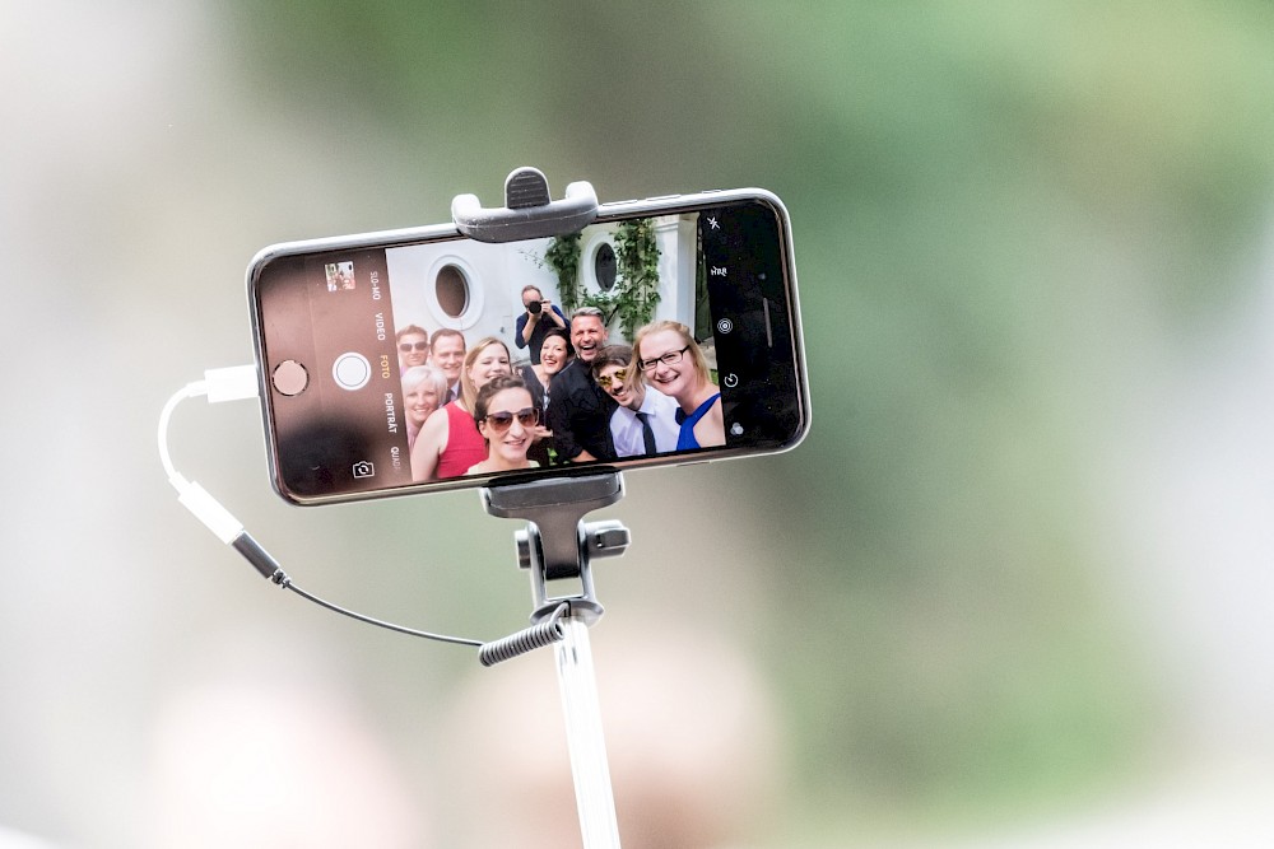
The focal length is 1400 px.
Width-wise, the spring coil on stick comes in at 0.6 centimetres.
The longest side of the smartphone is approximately 15.4 centimetres.
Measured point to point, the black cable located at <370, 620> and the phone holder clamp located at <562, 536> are 7.4 centimetres apart.
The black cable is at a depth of 42.9 centimetres.
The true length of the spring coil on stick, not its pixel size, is 3.0 centimetres.
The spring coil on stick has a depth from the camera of 39.6 centimetres.
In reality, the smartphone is 6.7 centimetres wide.
